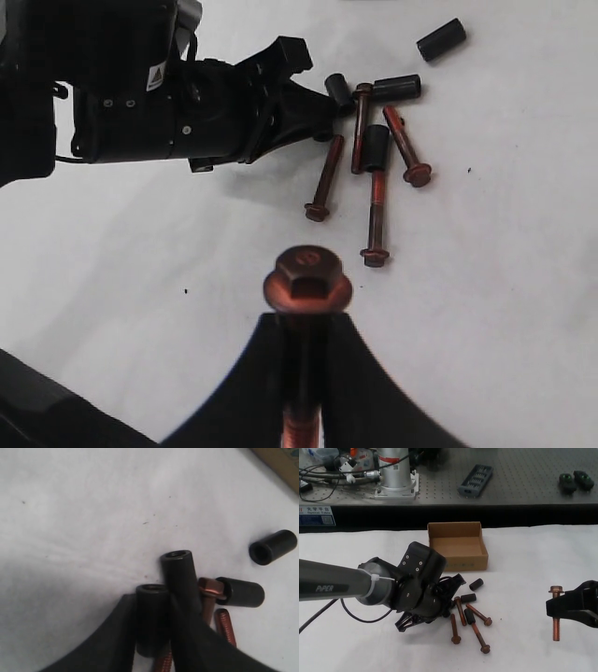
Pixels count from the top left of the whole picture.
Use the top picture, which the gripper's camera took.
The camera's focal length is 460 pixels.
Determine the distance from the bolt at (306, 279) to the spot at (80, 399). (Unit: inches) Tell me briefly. The distance of the bolt at (306, 279) from the spot at (80, 399) is about 16.4 inches.
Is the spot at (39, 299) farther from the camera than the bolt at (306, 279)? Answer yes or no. yes
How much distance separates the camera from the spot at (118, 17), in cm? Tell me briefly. Looking through the camera, the spot at (118, 17) is about 21.0 centimeters away.
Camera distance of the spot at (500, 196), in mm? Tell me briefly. The spot at (500, 196) lies at roughly 307 millimeters from the camera.
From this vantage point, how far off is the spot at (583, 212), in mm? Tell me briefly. The spot at (583, 212) has a depth from the camera of 282 millimeters.
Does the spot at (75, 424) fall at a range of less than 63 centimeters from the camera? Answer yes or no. yes
